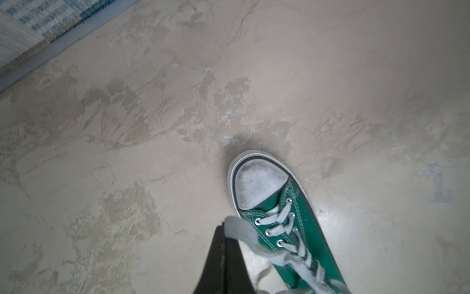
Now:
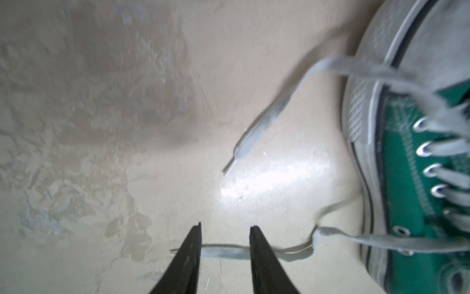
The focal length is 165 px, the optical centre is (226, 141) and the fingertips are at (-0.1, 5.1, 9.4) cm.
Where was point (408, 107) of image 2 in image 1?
[247, 215]
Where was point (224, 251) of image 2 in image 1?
out of view
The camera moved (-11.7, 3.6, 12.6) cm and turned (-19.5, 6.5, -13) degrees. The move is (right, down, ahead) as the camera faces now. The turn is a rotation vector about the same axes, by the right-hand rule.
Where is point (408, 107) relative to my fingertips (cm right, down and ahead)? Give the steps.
Match in image 1: (247, 215)
Lens distortion: small
Corrected for the turn = (247, 215) rotated by (19.5, -6.5, 13) degrees = (218, 155)
Disparity in x = 218 - 408 = -190 px
Pixels from centre = 218 - 226 = -8 px
Depth = (focal length * move right - pixels from centre * move ahead) / disparity = (165 * (-11.7) - (-8) * 12.6) / (-190) = (-1930.5 - (-100.8)) / (-190) = -1829.7 / (-190) = 9.6 cm
Right of the camera = (x - centre x) * depth / focal length = (408 - 226) * 9.6 / 165 = 10.6 cm
Down from the camera = (y - centre y) * depth / focal length = (107 - 141) * 9.6 / 165 = -2.0 cm
Offset = (right, down, depth) - fingertips = (10.6, -2.0, 9.6) - (-0.1, 5.1, 9.4) = (10.7, -7.1, 0.2) cm
Would the fingertips close on that exact spot? no
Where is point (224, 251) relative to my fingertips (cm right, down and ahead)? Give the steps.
Match in image 1: out of view, so can't triangulate
Depth: about 17.3 cm
Right of the camera: about -0.2 cm
Down from the camera: about 10.8 cm
Offset = (right, down, depth) - fingertips = (-0.2, 10.8, 17.3) - (-0.1, 5.1, 9.4) = (-0.1, 5.7, 7.9) cm
Would the fingertips close on that exact spot? no
